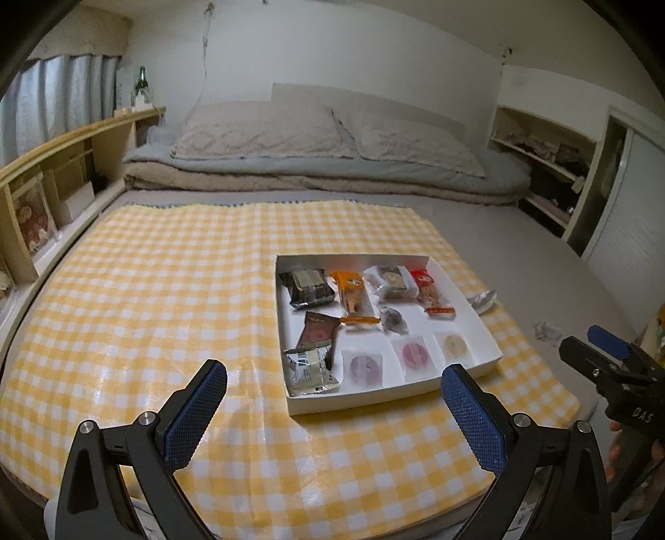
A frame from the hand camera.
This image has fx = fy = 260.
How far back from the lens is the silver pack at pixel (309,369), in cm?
37.5 cm
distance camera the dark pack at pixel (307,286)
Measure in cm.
47.8 cm
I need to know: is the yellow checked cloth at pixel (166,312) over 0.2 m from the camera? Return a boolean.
True
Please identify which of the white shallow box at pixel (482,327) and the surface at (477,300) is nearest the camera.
The white shallow box at pixel (482,327)
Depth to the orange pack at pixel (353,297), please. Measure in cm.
47.3 cm
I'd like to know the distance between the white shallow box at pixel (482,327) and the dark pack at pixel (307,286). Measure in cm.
34.2 cm
